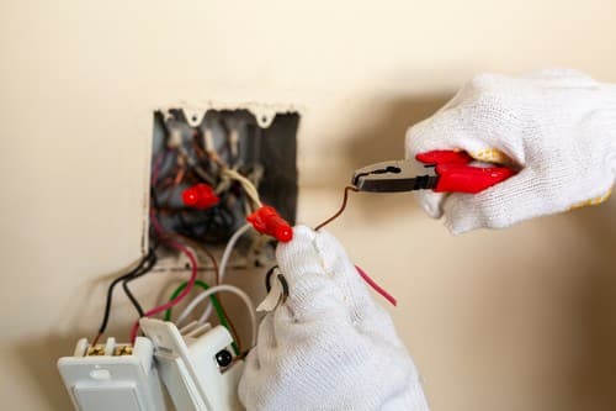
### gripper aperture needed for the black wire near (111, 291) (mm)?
about 4 millimetres

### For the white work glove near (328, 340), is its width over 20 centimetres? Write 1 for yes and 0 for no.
0

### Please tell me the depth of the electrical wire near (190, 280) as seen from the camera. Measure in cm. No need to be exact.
about 64 centimetres

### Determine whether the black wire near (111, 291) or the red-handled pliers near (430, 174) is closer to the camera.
the red-handled pliers

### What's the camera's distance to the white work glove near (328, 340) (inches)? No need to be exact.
about 20 inches

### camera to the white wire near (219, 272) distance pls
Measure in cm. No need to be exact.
about 63 centimetres

